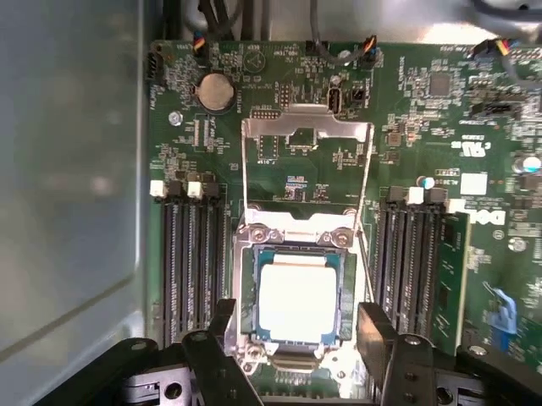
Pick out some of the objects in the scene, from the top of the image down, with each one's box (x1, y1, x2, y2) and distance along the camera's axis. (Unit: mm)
- green motherboard: [148, 41, 542, 369]; 182 mm
- metal screw: [169, 111, 183, 126]; 190 mm
- black memory slot: [371, 202, 387, 304]; 189 mm
- black memory slot: [179, 203, 191, 331]; 194 mm
- black memory slot: [163, 203, 182, 347]; 192 mm
- black memory slot: [195, 204, 209, 328]; 193 mm
- black memory slot: [379, 205, 398, 321]; 188 mm
- black memory slot: [397, 208, 423, 333]; 183 mm
- black memory slot: [415, 208, 437, 336]; 183 mm
- black memory slot: [418, 209, 440, 337]; 186 mm
- black memory slot: [390, 211, 406, 330]; 184 mm
- metal screw: [252, 228, 265, 242]; 188 mm
- metal screw: [336, 233, 348, 246]; 185 mm
- metal screw: [405, 335, 421, 345]; 104 mm
- metal screw: [468, 345, 487, 356]; 95 mm

